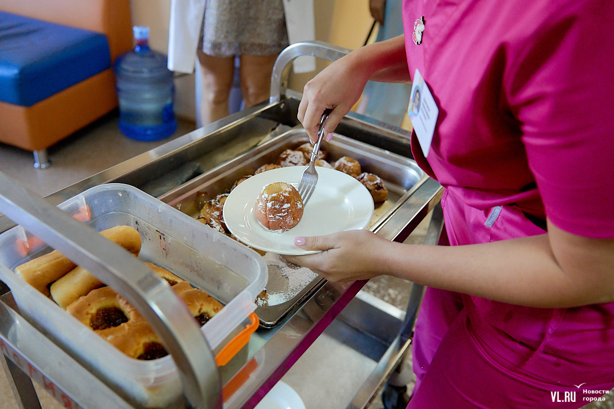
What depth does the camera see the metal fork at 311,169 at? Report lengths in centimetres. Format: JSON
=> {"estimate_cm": 92.4}
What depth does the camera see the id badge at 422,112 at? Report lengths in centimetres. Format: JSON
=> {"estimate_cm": 72.4}
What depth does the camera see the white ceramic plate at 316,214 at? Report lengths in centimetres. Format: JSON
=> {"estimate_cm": 89.0}
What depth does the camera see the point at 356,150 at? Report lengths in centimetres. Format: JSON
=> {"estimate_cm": 109.8}
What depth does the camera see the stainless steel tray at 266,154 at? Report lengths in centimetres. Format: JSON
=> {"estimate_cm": 106.5}
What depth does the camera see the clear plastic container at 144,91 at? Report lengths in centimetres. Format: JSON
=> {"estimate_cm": 216.4}
